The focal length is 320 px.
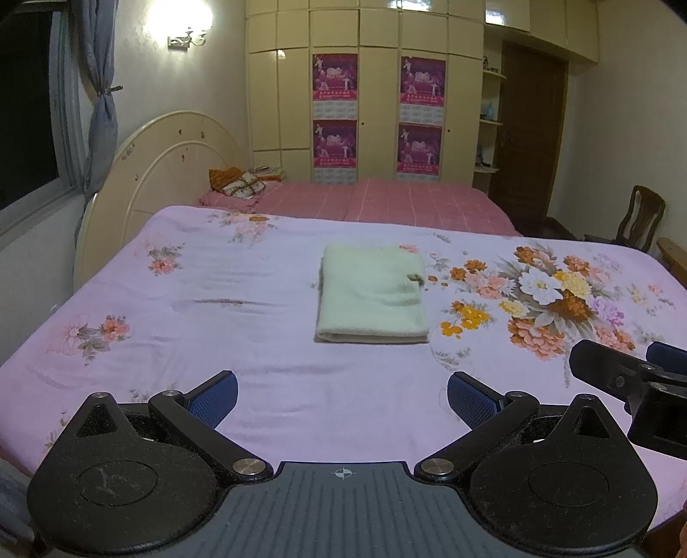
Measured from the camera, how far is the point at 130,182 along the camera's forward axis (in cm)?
118.8

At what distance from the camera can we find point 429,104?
2367 millimetres

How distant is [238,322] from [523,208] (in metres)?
3.697

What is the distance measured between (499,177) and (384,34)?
1941 millimetres

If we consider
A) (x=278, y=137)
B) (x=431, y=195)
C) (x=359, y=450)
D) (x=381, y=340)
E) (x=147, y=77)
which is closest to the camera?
(x=359, y=450)

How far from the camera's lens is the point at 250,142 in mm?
2654

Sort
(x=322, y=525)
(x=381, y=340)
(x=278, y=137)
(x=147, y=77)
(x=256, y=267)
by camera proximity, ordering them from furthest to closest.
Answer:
(x=278, y=137)
(x=147, y=77)
(x=256, y=267)
(x=381, y=340)
(x=322, y=525)

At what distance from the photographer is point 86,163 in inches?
36.33

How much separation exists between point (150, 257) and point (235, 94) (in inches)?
88.02

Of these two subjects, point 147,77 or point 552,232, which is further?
point 552,232

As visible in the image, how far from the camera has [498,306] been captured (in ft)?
1.933

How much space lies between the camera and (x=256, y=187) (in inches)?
83.96

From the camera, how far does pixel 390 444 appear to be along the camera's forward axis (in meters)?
0.357

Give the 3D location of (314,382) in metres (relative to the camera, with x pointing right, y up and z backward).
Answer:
(-0.043, -0.121, -0.444)

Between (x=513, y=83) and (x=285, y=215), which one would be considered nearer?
(x=285, y=215)

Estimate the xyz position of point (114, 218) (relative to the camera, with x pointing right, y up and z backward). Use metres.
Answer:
(-1.027, 0.350, -1.128)

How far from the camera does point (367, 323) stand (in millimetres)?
525

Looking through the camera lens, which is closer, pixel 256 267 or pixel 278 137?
pixel 256 267

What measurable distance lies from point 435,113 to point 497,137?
2.994 feet

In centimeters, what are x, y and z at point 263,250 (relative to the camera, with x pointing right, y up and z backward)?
(-19.4, 11.1, -75.0)

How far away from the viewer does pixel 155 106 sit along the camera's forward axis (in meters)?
1.287

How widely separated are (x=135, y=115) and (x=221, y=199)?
0.844 m

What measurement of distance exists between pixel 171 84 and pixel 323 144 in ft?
5.061
